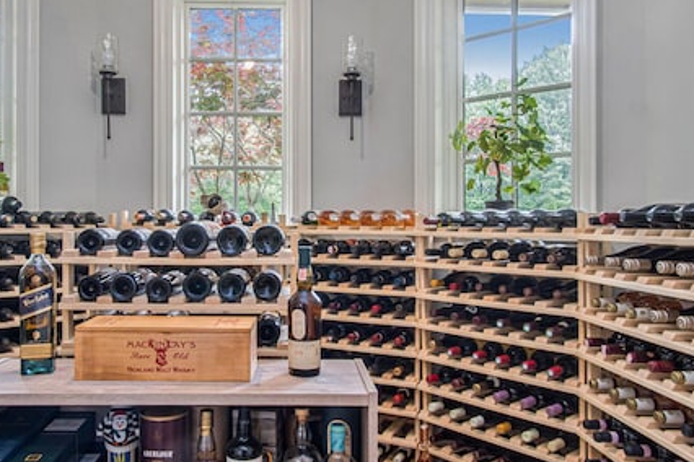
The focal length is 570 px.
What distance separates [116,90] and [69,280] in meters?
2.14

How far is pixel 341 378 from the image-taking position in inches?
61.5

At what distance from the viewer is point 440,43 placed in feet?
11.7

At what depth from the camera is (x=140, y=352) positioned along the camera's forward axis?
56.9 inches

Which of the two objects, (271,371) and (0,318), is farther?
(0,318)

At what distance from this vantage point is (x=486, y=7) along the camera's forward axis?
3511mm

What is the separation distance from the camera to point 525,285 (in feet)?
9.05

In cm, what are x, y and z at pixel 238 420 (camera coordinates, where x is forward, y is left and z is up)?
(148, 29, -50)

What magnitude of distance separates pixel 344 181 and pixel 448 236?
1001 mm

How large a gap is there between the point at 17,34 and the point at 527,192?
318cm

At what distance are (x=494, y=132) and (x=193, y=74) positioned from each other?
205cm

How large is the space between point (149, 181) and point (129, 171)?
0.15 m

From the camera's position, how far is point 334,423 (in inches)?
56.6

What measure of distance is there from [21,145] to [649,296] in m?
3.46

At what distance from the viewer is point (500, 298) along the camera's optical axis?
109 inches

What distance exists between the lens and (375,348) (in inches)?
123

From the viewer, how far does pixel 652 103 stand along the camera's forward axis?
8.77ft

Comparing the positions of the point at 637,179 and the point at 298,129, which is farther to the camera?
the point at 298,129

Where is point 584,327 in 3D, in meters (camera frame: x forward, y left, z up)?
(2.49, -0.99, -0.41)

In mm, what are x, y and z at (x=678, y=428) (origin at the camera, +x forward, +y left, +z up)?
(1962, -1080, -650)

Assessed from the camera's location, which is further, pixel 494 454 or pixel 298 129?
pixel 298 129

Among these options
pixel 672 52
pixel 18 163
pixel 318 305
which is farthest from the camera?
pixel 18 163

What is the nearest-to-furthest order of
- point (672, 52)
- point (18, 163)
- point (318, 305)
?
point (318, 305) → point (672, 52) → point (18, 163)
